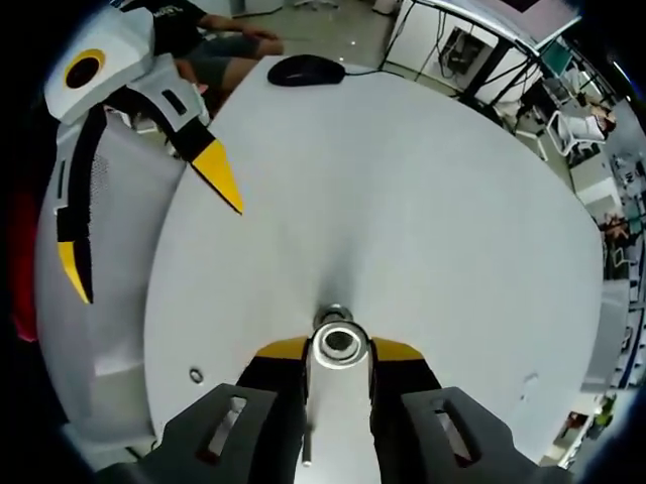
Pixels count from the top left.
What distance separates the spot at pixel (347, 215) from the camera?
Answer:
~8.3 in
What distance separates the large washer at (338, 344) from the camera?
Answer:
~4.9 in
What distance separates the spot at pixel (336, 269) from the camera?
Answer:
~7.9 in
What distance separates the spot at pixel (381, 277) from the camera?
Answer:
~8.0 in
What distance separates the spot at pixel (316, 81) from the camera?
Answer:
~9.1 in
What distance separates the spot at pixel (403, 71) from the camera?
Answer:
~50.2 in
